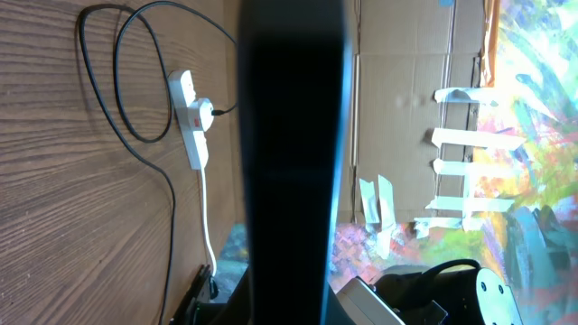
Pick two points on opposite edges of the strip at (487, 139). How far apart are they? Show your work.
Physical span ≈ 33.6 cm
Endpoints: (432, 137), (523, 141)
Span in pixels = √((523 − 432)² + (141 − 137)²) = 91 px
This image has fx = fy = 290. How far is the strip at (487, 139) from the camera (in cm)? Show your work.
Distance from the camera = focal length × physical span / span in pixels = 290 × 33.6 / 91 = 107.1 cm
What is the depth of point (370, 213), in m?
1.12
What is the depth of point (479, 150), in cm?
106.1
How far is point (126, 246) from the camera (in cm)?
37.9
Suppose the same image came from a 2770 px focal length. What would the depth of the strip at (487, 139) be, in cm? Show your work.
Distance from the camera = focal length × physical span / span in pixels = 2770 × 33.6 / 91 = 1022.8 cm
